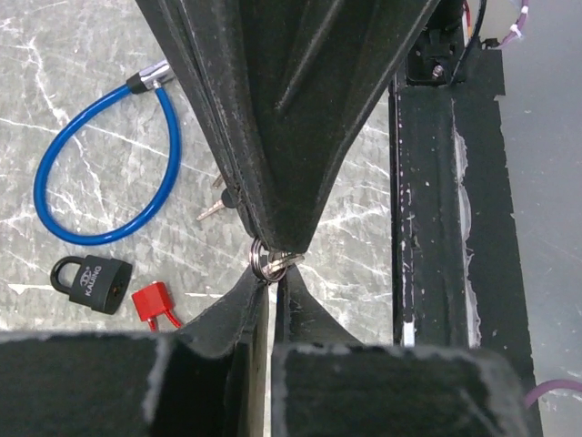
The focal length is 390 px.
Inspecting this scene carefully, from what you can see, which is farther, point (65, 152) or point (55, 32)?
point (55, 32)

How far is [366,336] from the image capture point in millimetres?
388

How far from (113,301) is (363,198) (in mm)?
291

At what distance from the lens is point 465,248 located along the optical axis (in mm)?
400

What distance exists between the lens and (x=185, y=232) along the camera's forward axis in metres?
0.446

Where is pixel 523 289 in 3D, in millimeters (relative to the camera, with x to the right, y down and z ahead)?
(228, 70, 381)

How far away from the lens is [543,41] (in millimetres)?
472

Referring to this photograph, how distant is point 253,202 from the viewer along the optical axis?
0.091 metres

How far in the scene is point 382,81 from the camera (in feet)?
0.312

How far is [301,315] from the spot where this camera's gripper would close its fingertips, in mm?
60

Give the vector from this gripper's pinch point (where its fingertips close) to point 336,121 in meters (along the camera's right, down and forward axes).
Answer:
(0.016, -0.042, -0.054)

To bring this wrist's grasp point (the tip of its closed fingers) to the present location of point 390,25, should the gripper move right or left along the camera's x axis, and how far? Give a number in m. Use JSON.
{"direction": "right", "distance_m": 0.029}

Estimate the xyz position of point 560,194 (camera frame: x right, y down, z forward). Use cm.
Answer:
(28.5, -2.5, 40.9)

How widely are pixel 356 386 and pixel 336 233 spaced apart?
0.397 m

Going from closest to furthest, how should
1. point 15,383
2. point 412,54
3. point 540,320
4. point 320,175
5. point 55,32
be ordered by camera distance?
1. point 15,383
2. point 320,175
3. point 540,320
4. point 412,54
5. point 55,32

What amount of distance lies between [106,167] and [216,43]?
468 mm

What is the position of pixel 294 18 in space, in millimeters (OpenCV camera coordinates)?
(1, -40, 79)

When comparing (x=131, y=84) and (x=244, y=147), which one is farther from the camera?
(x=131, y=84)

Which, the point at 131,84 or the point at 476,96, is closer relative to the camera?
the point at 476,96

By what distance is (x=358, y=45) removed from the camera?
0.305 feet

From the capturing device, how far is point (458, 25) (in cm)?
48.1

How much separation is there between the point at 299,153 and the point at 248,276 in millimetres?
45

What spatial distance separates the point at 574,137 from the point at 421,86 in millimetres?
175

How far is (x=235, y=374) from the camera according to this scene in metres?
0.053

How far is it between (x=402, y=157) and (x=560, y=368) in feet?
0.840

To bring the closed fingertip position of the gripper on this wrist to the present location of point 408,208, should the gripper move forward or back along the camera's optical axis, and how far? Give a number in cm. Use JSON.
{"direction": "forward", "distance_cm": 27.5}

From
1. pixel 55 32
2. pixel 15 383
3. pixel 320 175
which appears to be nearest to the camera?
pixel 15 383
